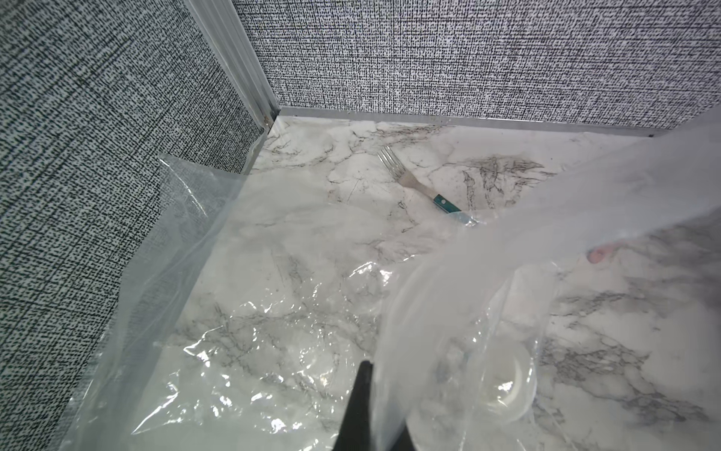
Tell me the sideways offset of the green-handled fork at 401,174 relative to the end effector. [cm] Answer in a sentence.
Seen from the wrist camera, the green-handled fork at 401,174 is offset from the fingertips by 4.9 centimetres right.
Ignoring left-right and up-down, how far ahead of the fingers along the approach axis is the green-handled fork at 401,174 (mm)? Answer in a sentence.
For the fingertips to be even with the green-handled fork at 401,174, the arm must advance 290 millimetres.
